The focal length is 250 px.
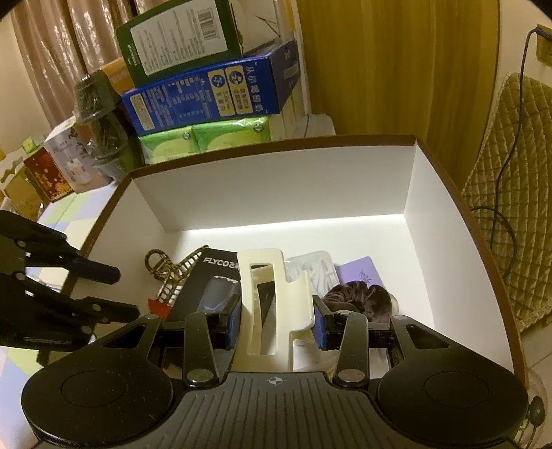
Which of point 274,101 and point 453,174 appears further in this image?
point 453,174

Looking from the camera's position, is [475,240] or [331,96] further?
[331,96]

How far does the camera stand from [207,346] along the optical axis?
0.07m

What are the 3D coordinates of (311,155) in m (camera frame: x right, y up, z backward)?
(0.038, 0.085, -0.253)

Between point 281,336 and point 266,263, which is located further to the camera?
point 266,263

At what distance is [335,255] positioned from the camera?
0.29 m

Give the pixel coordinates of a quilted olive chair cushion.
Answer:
(511, 193)

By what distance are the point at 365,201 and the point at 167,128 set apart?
1.121 feet

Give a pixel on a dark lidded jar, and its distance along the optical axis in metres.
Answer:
(100, 128), 0.388 metres

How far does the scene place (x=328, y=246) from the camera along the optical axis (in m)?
0.30

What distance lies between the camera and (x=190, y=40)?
268 mm

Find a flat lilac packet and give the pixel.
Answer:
[359, 275]

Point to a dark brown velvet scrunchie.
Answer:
[359, 299]

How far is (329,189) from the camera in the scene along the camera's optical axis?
0.938ft

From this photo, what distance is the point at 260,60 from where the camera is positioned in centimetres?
27.9

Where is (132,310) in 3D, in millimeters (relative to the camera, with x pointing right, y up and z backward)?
(-118, -59, -185)

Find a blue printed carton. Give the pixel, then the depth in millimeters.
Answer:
[210,98], 336 millimeters

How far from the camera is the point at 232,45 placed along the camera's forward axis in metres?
0.27

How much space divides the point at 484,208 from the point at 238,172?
573 millimetres

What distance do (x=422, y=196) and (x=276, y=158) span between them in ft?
0.52

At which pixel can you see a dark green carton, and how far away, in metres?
(179, 36), 0.263 metres

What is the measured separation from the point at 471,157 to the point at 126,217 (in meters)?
0.83

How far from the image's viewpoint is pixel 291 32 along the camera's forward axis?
1.363 feet
